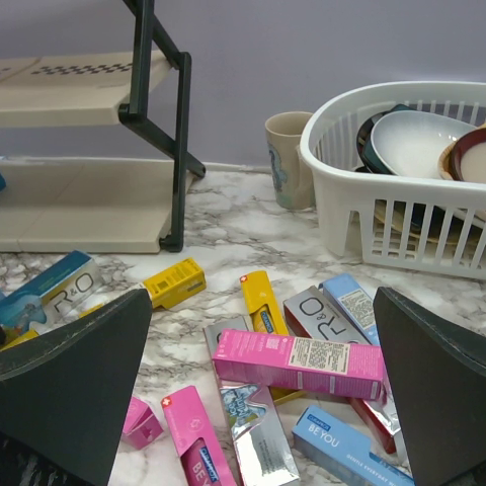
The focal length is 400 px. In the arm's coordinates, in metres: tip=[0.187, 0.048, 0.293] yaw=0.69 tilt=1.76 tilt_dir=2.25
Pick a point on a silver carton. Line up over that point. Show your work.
Silver carton: at (265, 460)
Where the gripper would land: below the image
Gap right in the image: about -0.020 m
Gap up in the image: about 0.043 m
Image right, in the arm's axes = (cos(yaw), sin(yaw)) = (cos(0.69), sin(0.69)) = (0.771, 0.637)
Image up, in the arm's axes = (-sin(yaw), cos(yaw)) = (-0.637, 0.771)
Move = gap right * image right + gap up * image up = -0.020 * (0.771, 0.637) + 0.043 * (-0.637, 0.771) = (-0.043, 0.020) m
Goal = tip + move = (0.187, 0.048) + (-0.043, 0.020) = (0.144, 0.068) m
Distance to move = sqrt((-0.043)^2 + 0.020^2) = 0.047 m
Lined up already (within 0.02 m)? 0.047 >= 0.02, so no
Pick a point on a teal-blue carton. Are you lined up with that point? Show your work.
Teal-blue carton: at (341, 289)
Where the gripper would land: below the image
Gap right in the image: about 0.071 m
Gap up in the image: about 0.241 m
Image right, in the arm's axes = (cos(yaw), sin(yaw)) = (cos(0.69), sin(0.69)) = (0.771, 0.637)
Image up, in the arm's axes = (-sin(yaw), cos(yaw)) = (-0.637, 0.771)
Move = gap right * image right + gap up * image up = 0.071 * (0.771, 0.637) + 0.241 * (-0.637, 0.771) = (-0.099, 0.231) m
Goal = tip + move = (0.187, 0.048) + (-0.099, 0.231) = (0.088, 0.279) m
Distance to move = sqrt((-0.099)^2 + 0.231^2) = 0.251 m
Lined up (within 0.02 m)? 0.251 >= 0.02, so no
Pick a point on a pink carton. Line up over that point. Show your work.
Pink carton: at (271, 359)
Where the gripper would land: below the image
Gap right in the image: about -0.013 m
Gap up in the image: about 0.118 m
Image right, in the arm's axes = (cos(yaw), sin(yaw)) = (cos(0.69), sin(0.69)) = (0.771, 0.637)
Image up, in the arm's axes = (-sin(yaw), cos(yaw)) = (-0.637, 0.771)
Move = gap right * image right + gap up * image up = -0.013 * (0.771, 0.637) + 0.118 * (-0.637, 0.771) = (-0.085, 0.083) m
Goal = tip + move = (0.187, 0.048) + (-0.085, 0.083) = (0.102, 0.131) m
Distance to move = sqrt((-0.085)^2 + 0.083^2) = 0.119 m
Lined up already (within 0.02 m)? 0.119 >= 0.02, so no
